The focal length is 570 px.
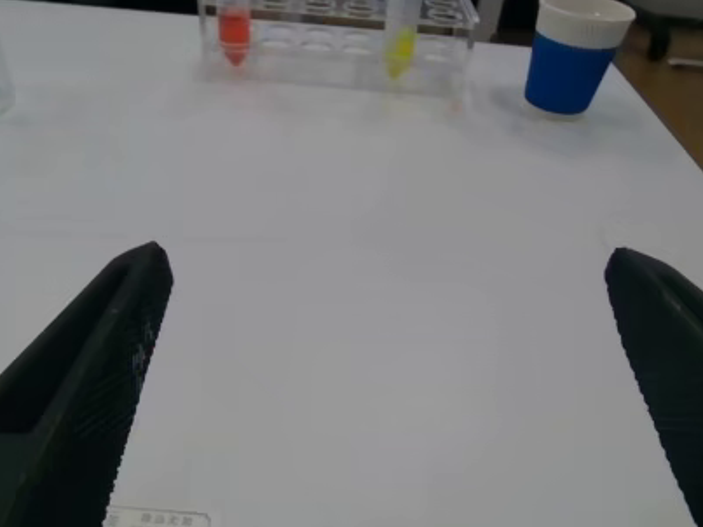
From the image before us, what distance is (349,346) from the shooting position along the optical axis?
0.981 ft

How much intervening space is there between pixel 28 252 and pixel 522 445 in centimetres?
29.6

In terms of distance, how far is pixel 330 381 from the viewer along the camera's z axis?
11.05 inches

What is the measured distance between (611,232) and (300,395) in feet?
0.837

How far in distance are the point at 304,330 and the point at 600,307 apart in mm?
178

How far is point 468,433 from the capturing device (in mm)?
264

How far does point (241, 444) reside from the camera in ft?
0.819

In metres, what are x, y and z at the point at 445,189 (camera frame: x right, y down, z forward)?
(0.070, -0.054, 0.423)

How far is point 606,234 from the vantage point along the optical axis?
1.294ft

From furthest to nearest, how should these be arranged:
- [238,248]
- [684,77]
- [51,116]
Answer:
[684,77] > [51,116] > [238,248]

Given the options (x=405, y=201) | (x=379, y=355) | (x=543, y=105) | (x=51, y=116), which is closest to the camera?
(x=379, y=355)

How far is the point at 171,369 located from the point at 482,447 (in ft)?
0.507

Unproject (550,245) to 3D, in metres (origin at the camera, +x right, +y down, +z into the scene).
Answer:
(0.133, -0.012, 0.381)

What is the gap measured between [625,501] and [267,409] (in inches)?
6.52

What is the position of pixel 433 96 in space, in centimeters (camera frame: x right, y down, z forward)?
(7.6, -15.5, 53.5)

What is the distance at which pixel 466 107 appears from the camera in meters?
0.525

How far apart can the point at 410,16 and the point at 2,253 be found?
36.7 centimetres

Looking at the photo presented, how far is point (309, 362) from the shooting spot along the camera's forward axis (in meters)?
0.288

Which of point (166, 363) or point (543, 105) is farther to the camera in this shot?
point (543, 105)

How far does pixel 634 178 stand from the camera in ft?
1.490

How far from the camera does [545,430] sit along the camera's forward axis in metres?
0.270

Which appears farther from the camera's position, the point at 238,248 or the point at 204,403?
the point at 238,248

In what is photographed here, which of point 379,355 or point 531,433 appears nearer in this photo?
point 531,433
